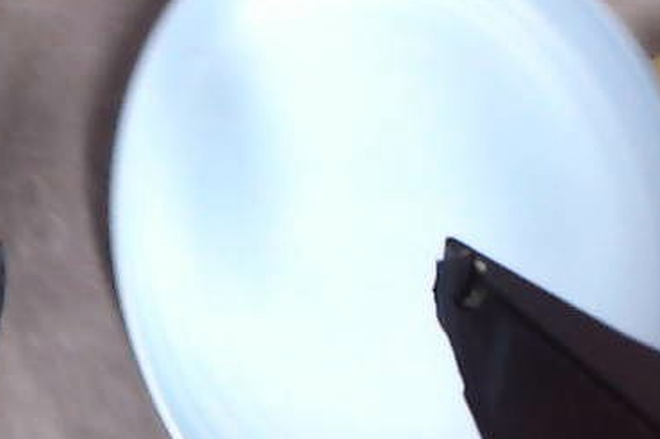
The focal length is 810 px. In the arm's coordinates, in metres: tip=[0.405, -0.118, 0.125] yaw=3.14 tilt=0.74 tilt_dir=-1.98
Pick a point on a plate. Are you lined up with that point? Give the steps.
Plate: pixel (380, 77)
Going straight down, the gripper lands at: (91, 329)
Offset right in the image: about 0.091 m
Offset up in the image: about 0.080 m
Image right, in the arm's axes = (cos(yaw), sin(yaw)) = (cos(3.14), sin(3.14)) = (-1.000, 0.002)
Image up, in the arm's axes = (-sin(yaw), cos(yaw)) = (-0.002, -1.000)
Move = offset right * image right + offset up * image up = 0.091 * (-1.000, 0.002) + 0.080 * (-0.002, -1.000) = (-0.091, -0.080) m
Target = tip + move = (0.405, -0.118) + (-0.091, -0.080) = (0.314, -0.198) m
Length of the move = sqrt((-0.091)^2 + (-0.080)^2) = 0.121 m
Lined up (within 0.02 m)? 0.121 >= 0.02, so no
